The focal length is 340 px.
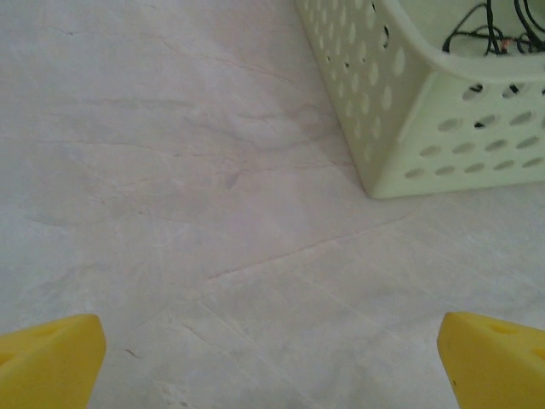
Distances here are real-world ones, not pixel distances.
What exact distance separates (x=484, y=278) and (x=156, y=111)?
0.19 metres

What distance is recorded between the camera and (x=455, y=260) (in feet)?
0.49

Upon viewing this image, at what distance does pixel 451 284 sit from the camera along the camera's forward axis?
144 millimetres

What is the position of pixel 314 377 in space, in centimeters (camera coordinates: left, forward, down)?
(-1.7, 12.3, 6.4)

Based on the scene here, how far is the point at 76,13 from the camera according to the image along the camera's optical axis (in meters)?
0.25

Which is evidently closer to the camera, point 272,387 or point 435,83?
point 435,83

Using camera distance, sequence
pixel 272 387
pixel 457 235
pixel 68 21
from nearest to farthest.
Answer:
pixel 272 387, pixel 457 235, pixel 68 21

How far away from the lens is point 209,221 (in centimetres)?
15.7

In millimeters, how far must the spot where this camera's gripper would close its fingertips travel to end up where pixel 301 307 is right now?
47

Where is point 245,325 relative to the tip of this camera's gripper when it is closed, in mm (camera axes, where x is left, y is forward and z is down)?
(10, 40, 12)

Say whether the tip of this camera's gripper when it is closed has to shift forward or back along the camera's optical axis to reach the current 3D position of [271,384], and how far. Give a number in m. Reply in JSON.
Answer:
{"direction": "forward", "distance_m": 0.029}

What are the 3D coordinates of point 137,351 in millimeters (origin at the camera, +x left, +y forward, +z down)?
(49, 126, 55)

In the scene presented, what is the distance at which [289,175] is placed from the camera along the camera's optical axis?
17.3 cm

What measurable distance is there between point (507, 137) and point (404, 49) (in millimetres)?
60

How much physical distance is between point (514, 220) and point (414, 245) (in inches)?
2.21

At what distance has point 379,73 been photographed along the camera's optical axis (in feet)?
0.42

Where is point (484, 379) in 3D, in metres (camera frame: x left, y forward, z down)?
(-0.050, 0.076, 0.040)

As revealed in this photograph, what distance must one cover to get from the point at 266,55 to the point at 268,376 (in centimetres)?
19.7

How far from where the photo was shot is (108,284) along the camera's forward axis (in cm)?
14.0

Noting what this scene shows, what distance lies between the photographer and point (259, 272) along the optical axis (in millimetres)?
145

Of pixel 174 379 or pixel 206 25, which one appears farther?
pixel 206 25

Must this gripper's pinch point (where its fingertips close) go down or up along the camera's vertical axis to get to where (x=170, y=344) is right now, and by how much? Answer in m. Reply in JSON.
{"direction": "down", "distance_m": 0.018}

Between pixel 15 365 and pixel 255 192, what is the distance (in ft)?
0.38

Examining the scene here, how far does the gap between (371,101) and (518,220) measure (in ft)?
0.32

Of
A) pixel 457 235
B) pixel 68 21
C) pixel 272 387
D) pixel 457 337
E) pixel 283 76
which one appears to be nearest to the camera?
pixel 457 337

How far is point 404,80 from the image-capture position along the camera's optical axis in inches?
4.41
